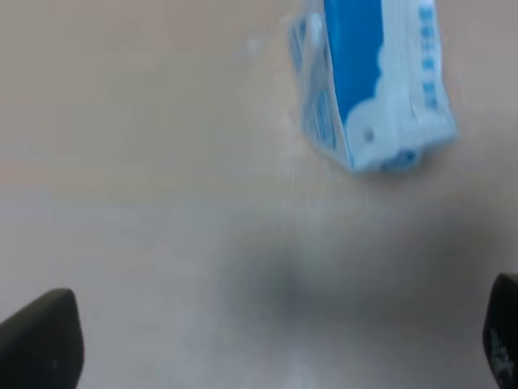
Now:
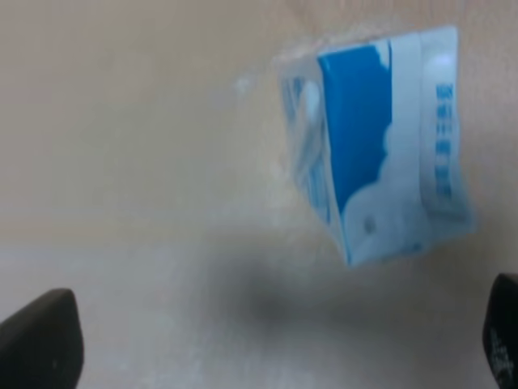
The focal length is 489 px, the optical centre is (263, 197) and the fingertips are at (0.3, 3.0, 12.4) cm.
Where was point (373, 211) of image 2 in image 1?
[372, 122]
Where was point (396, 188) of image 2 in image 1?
[390, 100]
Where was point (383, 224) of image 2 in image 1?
[380, 133]
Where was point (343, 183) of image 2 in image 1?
[345, 97]
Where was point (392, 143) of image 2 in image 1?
[384, 60]
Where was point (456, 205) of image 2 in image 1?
[441, 113]
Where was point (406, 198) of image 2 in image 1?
[399, 107]
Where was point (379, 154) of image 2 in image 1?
[375, 72]
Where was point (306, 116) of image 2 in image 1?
[311, 46]
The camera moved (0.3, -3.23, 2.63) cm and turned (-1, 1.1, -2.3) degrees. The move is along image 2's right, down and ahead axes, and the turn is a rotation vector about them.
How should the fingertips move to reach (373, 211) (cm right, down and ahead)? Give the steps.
In image 1: (372, 122)
Lens distortion: small
Corrected for the turn = (372, 122) rotated by (1, -1.1, 2.3) degrees = (366, 118)
Parallax in y = 118 − 211 = -93 px
Pixels from centre = 118 − 197 = -79 px
Depth = (focal length × move down − pixels from centre × move ahead) / parallax = (489 × (-3.23) − (-79) × 2.63) / (-93) = (-1579.47 − (-207.77)) / (-93) = -1371.7 / (-93) = 14.7 cm
Right of the camera = (x − centre x) × depth / focal length = (373 − 263) × 14.7 / 489 = 3.3 cm
Down from the camera = (y − centre y) × depth / focal length = (211 − 197) × 14.7 / 489 = 0.4 cm
Offset = (right, down, depth) − fingertips = (3.3, 0.4, 14.7) − (0.3, 3.0, 12.4) = (3.0, -2.6, 2.3) cm
Is that point where the fingertips would close? no
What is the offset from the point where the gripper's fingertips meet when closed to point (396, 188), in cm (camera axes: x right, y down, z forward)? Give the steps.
In image 1: (390, 100)
Lens distortion: small
Corrected for the turn = (390, 100) rotated by (1, -1.1, 2.3) degrees = (384, 97)
Parallax in y = 97 − 188 = -91 px
Pixels from centre = 97 − 197 = -100 px
Depth = (focal length × move down − pixels from centre × move ahead) / parallax = (489 × (-3.23) − (-100) × 2.63) / (-91) = (-1579.47 − (-263)) / (-91) = -1316.47 / (-91) = 14.5 cm
Right of the camera = (x − centre x) × depth / focal length = (396 − 263) × 14.5 / 489 = 3.9 cm
Down from the camera = (y − centre y) × depth / focal length = (188 − 197) × 14.5 / 489 = -0.3 cm
Offset = (right, down, depth) − fingertips = (3.9, -0.3, 14.5) − (0.3, 3.0, 12.4) = (3.6, -3.3, 2.1) cm
Is that point where the fingertips would close? no
